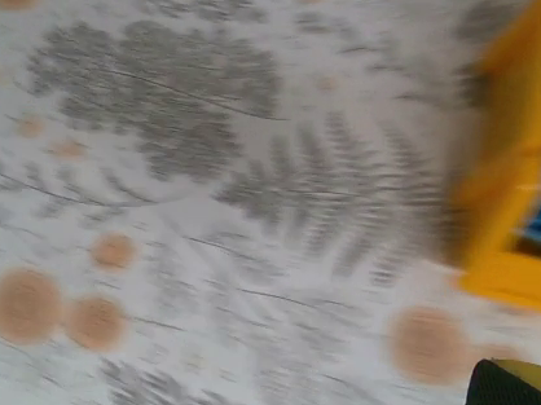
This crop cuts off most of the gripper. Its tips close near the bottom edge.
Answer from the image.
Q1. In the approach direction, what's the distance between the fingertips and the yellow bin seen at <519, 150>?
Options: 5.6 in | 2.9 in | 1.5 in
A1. 5.6 in

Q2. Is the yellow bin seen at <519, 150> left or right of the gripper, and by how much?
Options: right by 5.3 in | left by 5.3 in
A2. right by 5.3 in

